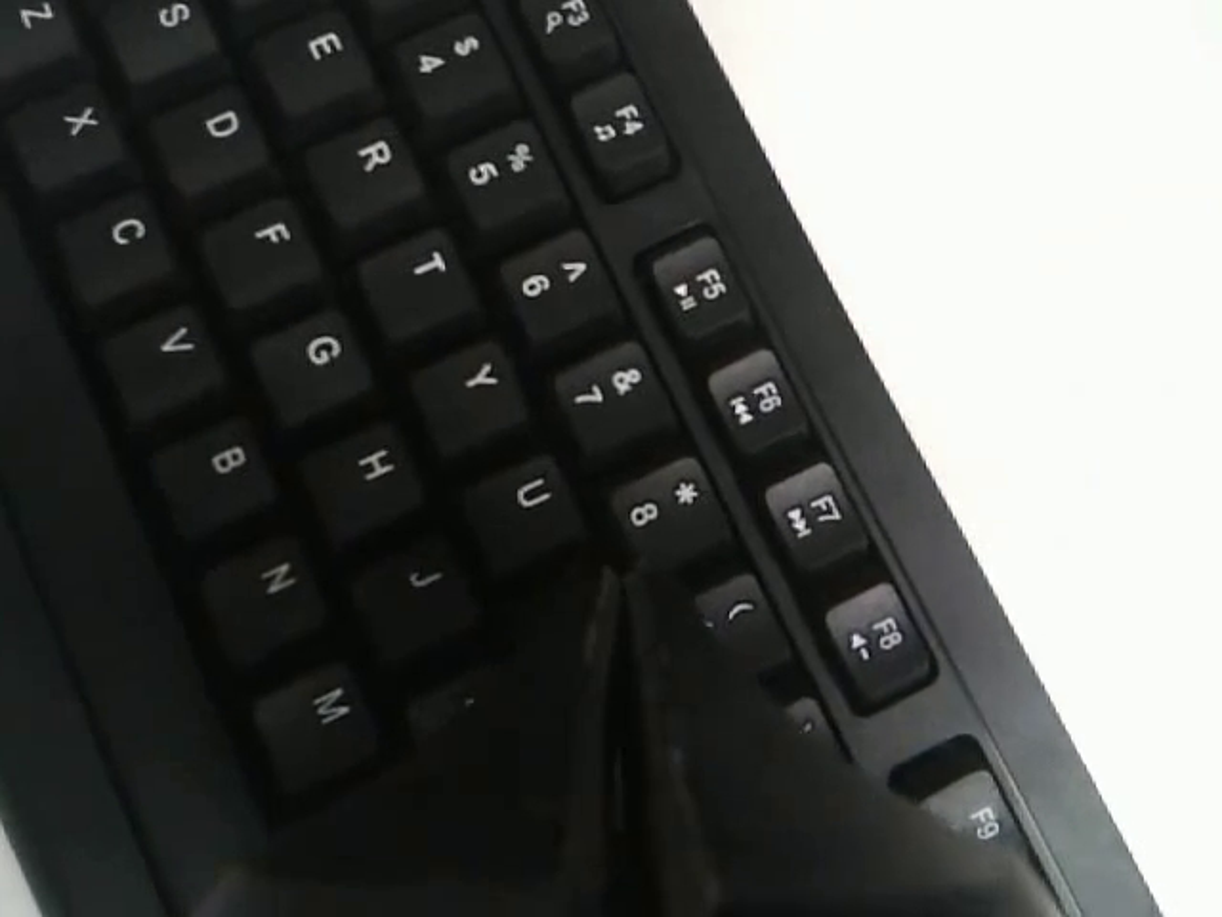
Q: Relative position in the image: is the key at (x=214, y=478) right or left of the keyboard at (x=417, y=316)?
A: Left
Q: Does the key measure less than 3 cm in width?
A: Yes
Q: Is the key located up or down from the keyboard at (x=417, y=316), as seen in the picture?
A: Down
